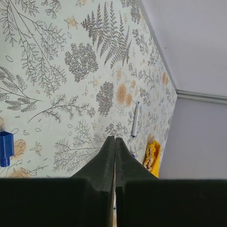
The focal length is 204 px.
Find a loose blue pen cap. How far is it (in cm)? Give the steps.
Location: (4, 148)
Edges: (3, 131), (5, 166)
Size in the image = √((5 - 3)² + (166 - 131)²) = 35 px
Actual size ≈ 3.5 cm
Distance = focal length · actual size / size in the image = 204 · 3.5 / 35 = 20.4 cm
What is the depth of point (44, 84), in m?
0.234
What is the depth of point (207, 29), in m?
0.482
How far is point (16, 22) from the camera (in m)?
0.191
